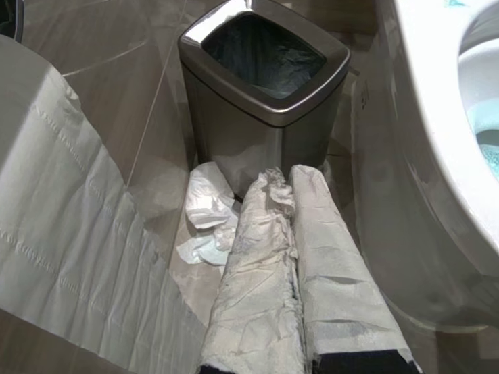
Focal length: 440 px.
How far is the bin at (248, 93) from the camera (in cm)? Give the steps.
Real size ≈ 24.2 cm
Edges: (189, 105), (344, 76)
Size in pixels = √((344 - 189)² + (105 - 76)²) = 158 px
Distance from the camera = focal length · real size / size in pixels = 440 · 24.2 / 158 = 67.4 cm
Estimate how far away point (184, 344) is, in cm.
50.0
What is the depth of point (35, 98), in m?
0.182
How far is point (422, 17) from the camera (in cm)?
47.9
